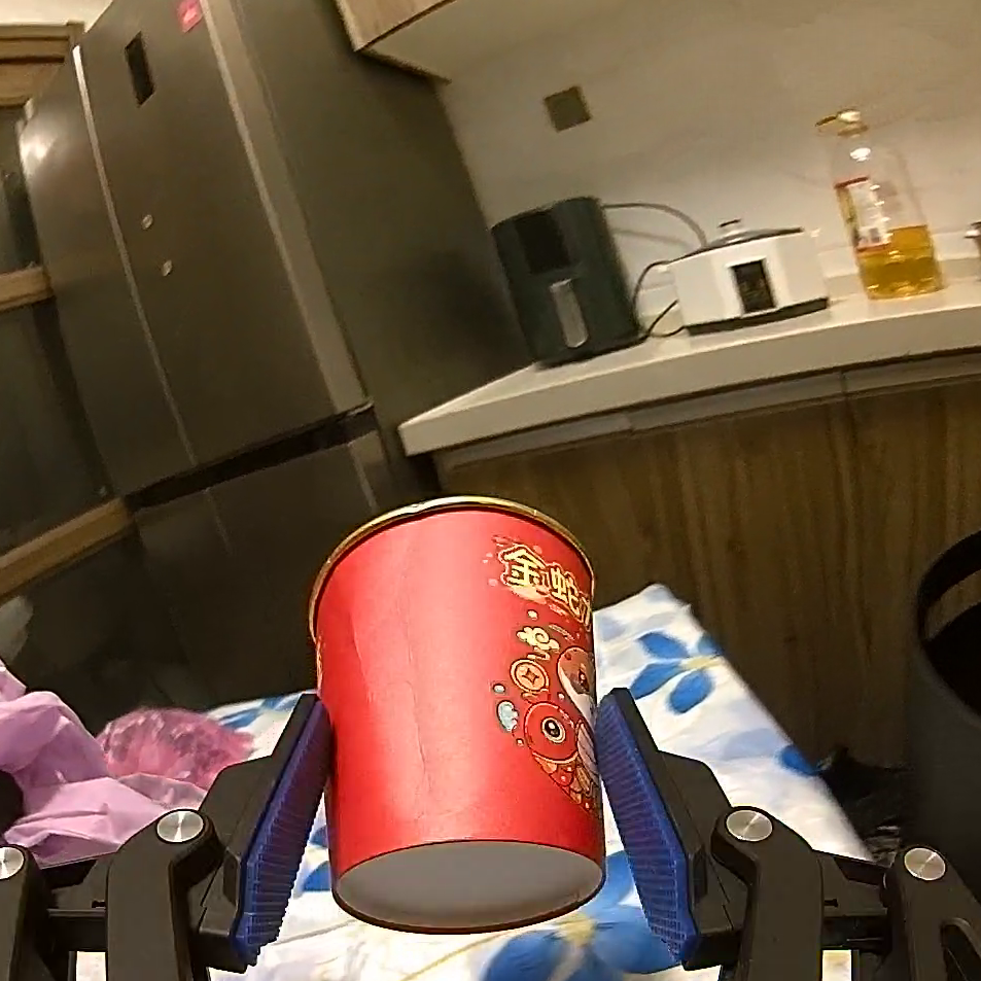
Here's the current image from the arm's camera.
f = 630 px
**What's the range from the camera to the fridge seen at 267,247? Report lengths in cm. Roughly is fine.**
78 cm

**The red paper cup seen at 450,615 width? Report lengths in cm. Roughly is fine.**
5 cm

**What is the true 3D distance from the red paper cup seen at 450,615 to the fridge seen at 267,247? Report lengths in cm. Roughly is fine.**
84 cm

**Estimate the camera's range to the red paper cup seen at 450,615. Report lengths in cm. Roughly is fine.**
12 cm

